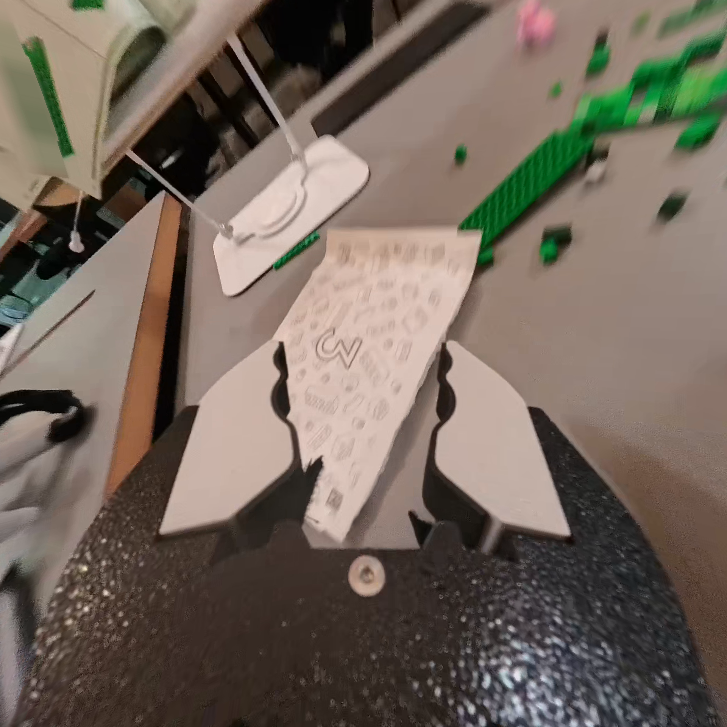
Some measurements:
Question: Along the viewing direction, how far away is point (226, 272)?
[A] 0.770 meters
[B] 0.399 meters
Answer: [B]

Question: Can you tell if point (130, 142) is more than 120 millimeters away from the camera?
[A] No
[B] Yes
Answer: [B]

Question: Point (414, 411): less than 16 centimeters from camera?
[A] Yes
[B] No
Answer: [B]

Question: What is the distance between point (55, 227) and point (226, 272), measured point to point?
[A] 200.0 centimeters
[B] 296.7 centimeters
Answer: [A]

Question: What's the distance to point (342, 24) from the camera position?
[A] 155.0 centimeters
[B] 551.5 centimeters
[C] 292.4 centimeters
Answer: [A]

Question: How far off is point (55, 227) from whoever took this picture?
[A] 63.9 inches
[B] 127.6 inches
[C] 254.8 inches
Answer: [A]

